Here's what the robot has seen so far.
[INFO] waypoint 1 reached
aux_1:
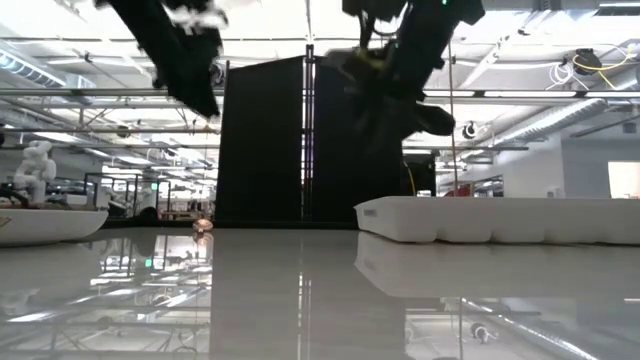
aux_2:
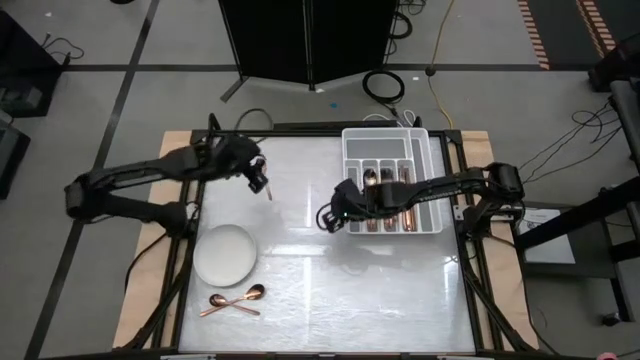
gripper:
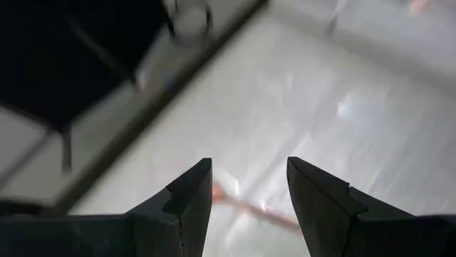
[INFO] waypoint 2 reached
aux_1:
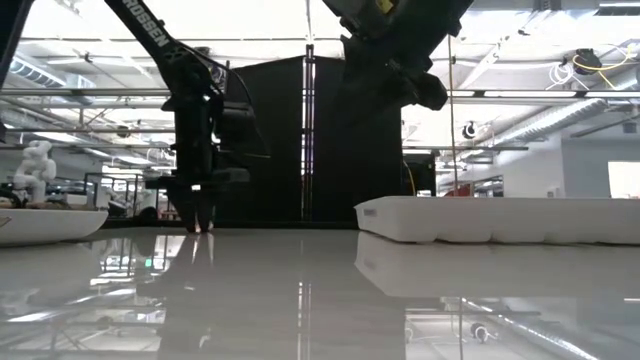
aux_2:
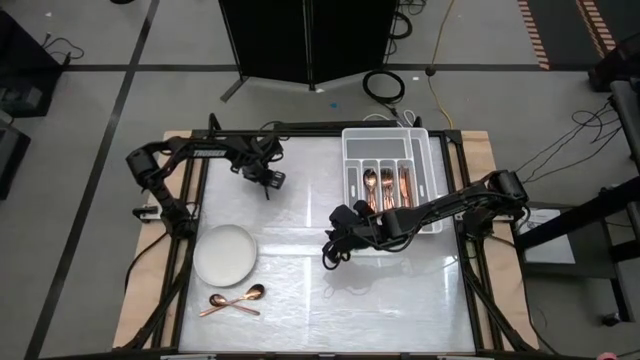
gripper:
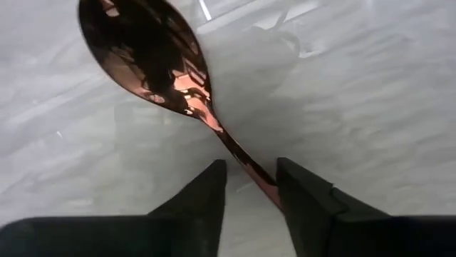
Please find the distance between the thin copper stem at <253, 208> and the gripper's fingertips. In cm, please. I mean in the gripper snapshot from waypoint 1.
About 18.6 cm from the thin copper stem at <253, 208>.
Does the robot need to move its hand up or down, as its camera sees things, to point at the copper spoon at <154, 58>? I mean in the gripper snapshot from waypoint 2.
Nudge it up.
